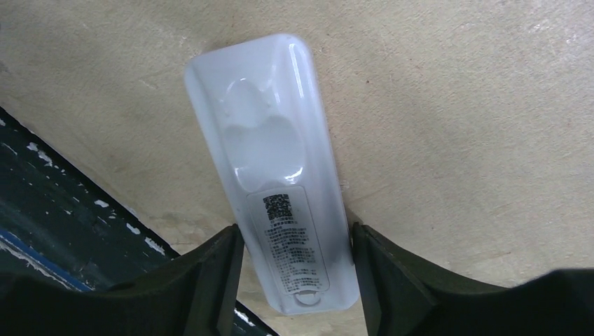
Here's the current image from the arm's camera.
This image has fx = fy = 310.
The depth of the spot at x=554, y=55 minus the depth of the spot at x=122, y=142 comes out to -3 cm.
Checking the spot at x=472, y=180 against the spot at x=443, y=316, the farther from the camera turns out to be the spot at x=472, y=180.
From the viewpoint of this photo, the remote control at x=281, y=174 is 12 cm away.
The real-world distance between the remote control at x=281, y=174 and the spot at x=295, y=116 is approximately 2 cm.
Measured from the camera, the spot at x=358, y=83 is 12 cm away.
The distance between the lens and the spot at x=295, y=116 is 11 cm.
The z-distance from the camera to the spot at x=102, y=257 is 17 cm.
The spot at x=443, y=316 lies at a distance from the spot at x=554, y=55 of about 11 cm.
